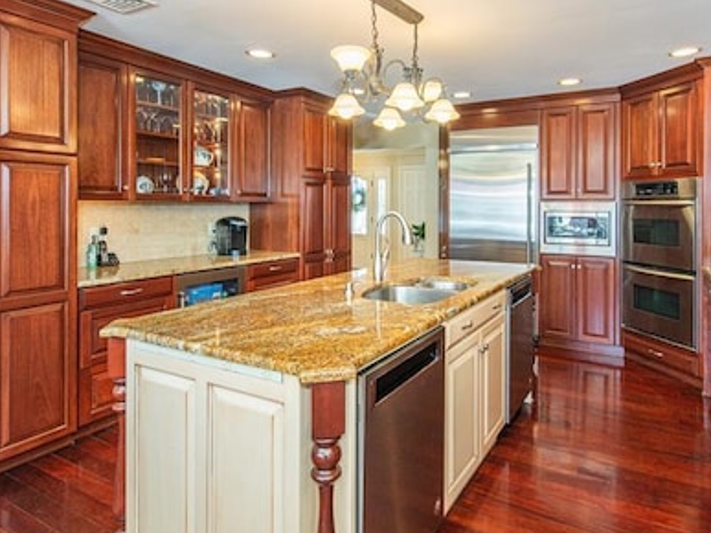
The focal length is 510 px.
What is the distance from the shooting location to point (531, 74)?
367cm

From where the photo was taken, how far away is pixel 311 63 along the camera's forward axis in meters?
3.52

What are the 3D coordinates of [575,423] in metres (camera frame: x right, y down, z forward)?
(1.34, 0.94, 3.03)

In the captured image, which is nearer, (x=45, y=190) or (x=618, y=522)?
(x=618, y=522)

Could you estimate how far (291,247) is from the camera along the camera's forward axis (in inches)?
177

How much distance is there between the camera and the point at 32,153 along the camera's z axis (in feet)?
8.70

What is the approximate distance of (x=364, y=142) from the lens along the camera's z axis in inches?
257

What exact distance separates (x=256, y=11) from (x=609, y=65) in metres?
2.47

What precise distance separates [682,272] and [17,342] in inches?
162

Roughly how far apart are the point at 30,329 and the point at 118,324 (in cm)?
127

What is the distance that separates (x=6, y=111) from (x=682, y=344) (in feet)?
14.3

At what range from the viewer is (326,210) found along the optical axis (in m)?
4.68

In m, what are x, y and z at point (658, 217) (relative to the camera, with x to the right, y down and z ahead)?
(2.36, -0.38, 3.71)

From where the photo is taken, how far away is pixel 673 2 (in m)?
2.28

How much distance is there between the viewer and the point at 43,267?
275cm

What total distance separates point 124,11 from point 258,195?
6.27ft

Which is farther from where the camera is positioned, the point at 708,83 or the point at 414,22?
the point at 708,83

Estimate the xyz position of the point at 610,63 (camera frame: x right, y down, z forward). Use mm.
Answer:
(1819, -1444, 3345)

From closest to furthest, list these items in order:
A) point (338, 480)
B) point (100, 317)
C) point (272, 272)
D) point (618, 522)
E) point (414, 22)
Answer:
point (338, 480)
point (618, 522)
point (414, 22)
point (100, 317)
point (272, 272)

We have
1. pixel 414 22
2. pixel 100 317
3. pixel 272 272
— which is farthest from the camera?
pixel 272 272

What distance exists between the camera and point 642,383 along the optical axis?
12.0ft

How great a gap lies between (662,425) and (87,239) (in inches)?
150

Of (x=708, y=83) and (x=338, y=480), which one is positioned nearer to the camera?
(x=338, y=480)
